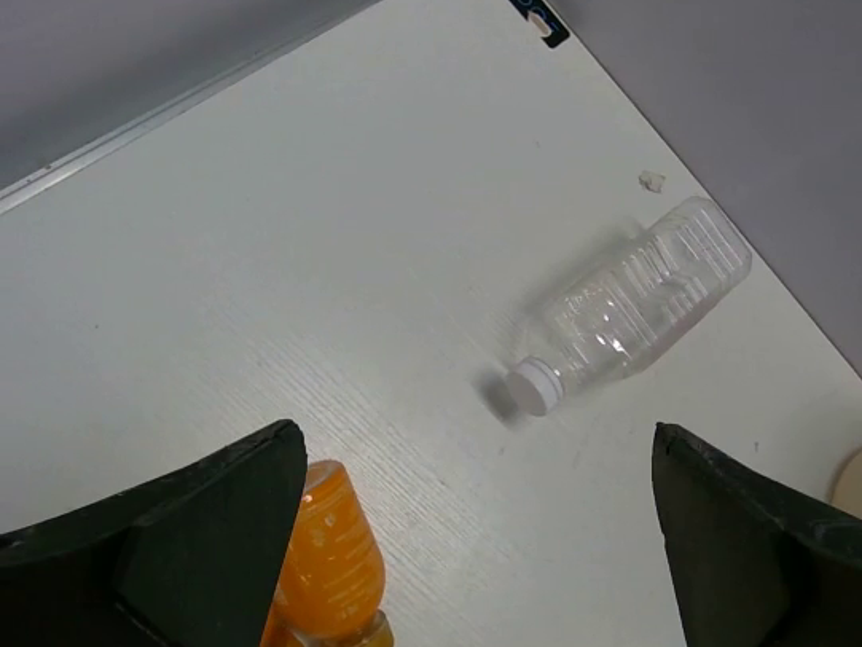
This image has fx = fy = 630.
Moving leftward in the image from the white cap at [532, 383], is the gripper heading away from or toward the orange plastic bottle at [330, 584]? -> Toward
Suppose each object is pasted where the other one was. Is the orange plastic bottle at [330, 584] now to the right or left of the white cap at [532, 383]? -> Right
